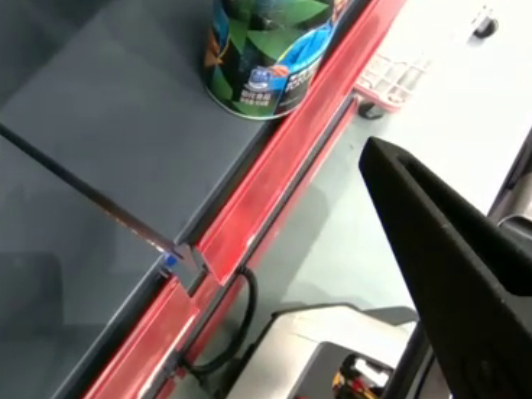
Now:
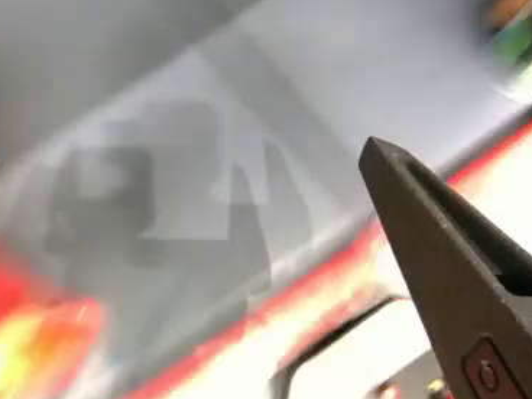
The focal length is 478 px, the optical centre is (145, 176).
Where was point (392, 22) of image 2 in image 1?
[136, 89]
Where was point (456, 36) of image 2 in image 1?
[190, 89]
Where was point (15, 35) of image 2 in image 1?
out of view
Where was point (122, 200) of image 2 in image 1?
out of view
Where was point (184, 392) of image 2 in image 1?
out of view
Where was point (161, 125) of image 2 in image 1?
out of view
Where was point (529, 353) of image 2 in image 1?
on the gripper
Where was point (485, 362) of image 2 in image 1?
on the gripper
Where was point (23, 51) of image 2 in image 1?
out of view
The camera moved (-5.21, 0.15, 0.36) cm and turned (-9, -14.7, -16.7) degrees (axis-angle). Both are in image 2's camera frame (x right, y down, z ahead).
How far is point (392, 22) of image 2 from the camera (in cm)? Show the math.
Match in image 1: (136, 89)
Lens distortion: small
Corrected for the turn = (136, 89) rotated by (9, 14.7, 16.7) degrees = (301, 24)
Disparity in x = 301 − 392 = -91 px
Pixels from centre = 301 − 145 = 156 px
Depth = (focal length × move right − pixels from centre × move ahead) ÷ disparity = (478 × (-5.21) − 156 × 0.36) ÷ (-91) = (-2490.38 − 56.16) ÷ (-91) = -2546.54 ÷ (-91) = 28.0 cm
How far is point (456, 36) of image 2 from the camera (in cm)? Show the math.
Match in image 1: (190, 89)
Lens distortion: small
Corrected for the turn = (190, 89) rotated by (9, 14.7, 16.7) degrees = (361, 38)
Disparity in x = 361 − 456 = -95 px
Pixels from centre = 361 − 145 = 216 px
Depth = (focal length × move right − pixels from centre × move ahead) ÷ disparity = (478 × (-5.21) − 216 × 0.36) ÷ (-95) = (-2490.38 − 77.76) ÷ (-95) = -2568.14 ÷ (-95) = 27.0 cm
